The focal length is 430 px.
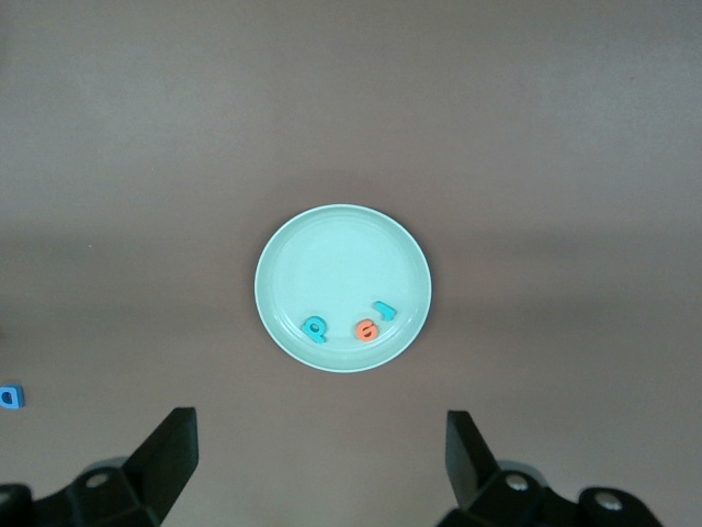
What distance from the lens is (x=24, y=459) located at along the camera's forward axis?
0.575 metres

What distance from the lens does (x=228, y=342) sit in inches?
20.56

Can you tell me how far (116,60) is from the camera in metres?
0.444

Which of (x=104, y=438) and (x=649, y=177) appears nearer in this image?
(x=649, y=177)

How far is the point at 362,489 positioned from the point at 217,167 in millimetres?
454

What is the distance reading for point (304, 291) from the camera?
498 mm

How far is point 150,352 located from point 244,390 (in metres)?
0.125

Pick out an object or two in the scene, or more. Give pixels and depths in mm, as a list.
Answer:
- green plate (329,257): 486 mm

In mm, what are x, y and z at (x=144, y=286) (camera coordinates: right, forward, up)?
(-251, 507, -25)

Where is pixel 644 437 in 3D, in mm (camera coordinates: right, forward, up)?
(370, 535, -219)

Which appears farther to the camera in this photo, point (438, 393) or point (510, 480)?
point (438, 393)

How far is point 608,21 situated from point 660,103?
10.2 centimetres

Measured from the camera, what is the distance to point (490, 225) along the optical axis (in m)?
0.475

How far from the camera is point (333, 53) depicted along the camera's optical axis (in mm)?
435

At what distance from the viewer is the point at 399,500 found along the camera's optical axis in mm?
574

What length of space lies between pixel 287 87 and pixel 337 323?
26.8 cm

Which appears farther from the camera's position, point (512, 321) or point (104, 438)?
point (104, 438)

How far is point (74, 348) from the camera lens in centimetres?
53.1
